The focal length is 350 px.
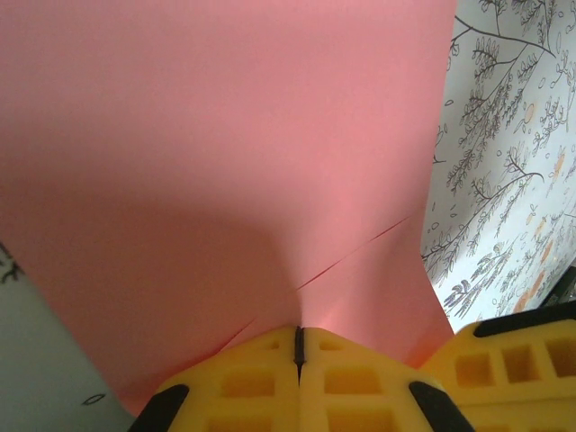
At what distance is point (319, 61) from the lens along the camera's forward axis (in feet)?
0.222

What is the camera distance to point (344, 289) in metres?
0.101

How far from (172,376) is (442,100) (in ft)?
0.334

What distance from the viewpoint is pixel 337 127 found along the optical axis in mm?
77

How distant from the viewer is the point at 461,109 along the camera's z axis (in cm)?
11.4

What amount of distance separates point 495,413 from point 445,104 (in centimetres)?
8.6

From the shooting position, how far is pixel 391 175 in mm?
98

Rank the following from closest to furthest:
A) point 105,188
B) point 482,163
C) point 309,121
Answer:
point 105,188 < point 309,121 < point 482,163

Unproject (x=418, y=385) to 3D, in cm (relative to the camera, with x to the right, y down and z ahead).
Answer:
(2.2, 3.0, 6.1)

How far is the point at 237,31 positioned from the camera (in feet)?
0.181

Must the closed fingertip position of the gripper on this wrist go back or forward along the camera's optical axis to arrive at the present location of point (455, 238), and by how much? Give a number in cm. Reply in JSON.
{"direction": "forward", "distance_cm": 5.4}

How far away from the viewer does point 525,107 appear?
0.151m

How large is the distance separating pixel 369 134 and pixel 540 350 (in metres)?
0.073

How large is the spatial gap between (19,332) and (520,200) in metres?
0.221

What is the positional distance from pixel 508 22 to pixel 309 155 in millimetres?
94

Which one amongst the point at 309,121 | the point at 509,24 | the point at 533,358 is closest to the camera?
the point at 309,121

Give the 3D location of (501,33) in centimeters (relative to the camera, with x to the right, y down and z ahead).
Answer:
(7.0, -6.0, 11.5)

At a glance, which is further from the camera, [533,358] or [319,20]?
[533,358]

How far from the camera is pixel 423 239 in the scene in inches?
5.03

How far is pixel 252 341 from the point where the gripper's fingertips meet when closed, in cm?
1.7

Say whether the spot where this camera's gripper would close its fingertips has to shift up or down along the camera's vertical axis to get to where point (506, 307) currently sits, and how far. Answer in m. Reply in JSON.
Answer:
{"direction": "down", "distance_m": 0.034}

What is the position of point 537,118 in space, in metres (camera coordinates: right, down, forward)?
(0.119, -0.047, 0.167)

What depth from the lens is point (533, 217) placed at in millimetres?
226

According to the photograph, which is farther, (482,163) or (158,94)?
(482,163)

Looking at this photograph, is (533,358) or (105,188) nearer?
(105,188)

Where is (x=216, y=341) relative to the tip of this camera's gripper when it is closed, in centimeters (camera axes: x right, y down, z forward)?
(-1.8, -0.7, -1.8)
